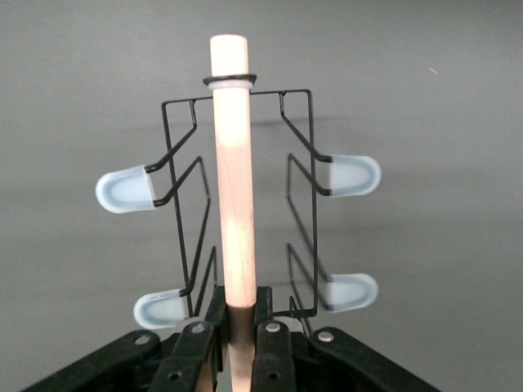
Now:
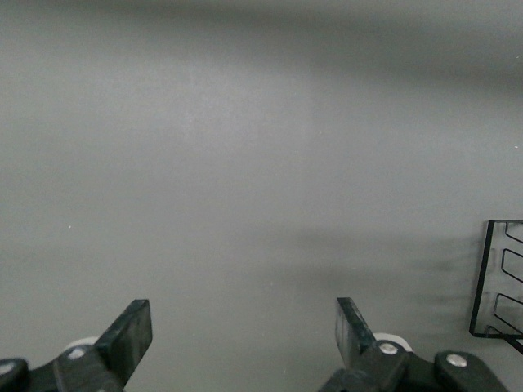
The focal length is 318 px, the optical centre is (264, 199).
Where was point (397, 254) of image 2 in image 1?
[290, 221]
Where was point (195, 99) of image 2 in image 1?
out of view
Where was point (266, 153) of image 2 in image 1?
[98, 107]
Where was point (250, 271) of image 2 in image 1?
[112, 258]
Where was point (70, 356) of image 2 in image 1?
on the gripper
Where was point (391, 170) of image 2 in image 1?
[268, 114]
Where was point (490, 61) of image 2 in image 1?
out of view
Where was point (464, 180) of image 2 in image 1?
[366, 119]
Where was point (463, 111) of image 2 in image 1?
[356, 22]
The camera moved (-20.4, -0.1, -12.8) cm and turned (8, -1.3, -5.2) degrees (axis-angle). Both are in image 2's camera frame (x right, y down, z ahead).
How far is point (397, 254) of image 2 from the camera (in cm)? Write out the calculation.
Match in image 1: (290, 221)
Lens distortion: small
With the camera's turn undone = (290, 221) rotated by (-8, 1.3, 5.2) degrees = (294, 269)
Shift in x = 294 - 397 = -103 px
Pixels from centre = 294 - 264 = 30 px
Depth = (focal length * move right - pixels from centre * move ahead) / shift = (318 * (-20.4) - 30 * (-12.8)) / (-103) = (-6487.2 - (-384)) / (-103) = -6103.2 / (-103) = 59.3 cm
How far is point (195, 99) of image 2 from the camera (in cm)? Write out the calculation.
Match in image 1: out of view, so can't triangulate
Depth ~ 55.2 cm
